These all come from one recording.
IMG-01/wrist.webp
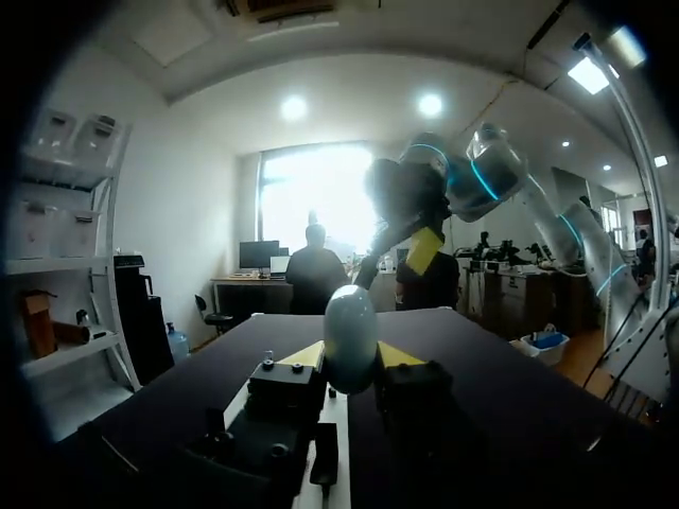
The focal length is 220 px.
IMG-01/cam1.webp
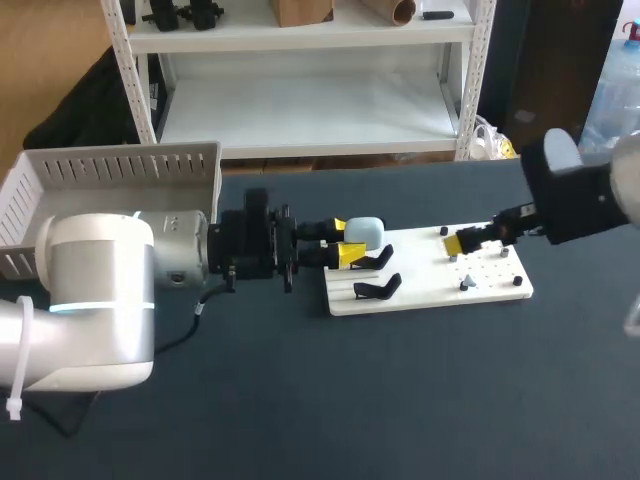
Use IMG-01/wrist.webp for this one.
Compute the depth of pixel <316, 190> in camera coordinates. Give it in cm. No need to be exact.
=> Approximately 282 centimeters.
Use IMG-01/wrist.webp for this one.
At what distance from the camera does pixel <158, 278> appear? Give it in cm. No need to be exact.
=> Approximately 146 centimeters.
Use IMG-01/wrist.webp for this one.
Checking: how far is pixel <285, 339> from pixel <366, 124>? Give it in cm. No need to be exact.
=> Approximately 264 centimeters.
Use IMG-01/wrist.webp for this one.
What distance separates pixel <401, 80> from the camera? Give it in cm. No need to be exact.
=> Approximately 156 centimeters.
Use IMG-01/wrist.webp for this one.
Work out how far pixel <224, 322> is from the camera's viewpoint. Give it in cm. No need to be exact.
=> Approximately 170 centimeters.
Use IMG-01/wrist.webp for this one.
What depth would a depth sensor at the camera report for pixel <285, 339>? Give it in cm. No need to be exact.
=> Approximately 50 centimeters.
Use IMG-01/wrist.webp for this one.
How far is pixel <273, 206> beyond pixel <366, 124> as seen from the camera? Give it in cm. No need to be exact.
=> Approximately 50 centimeters.
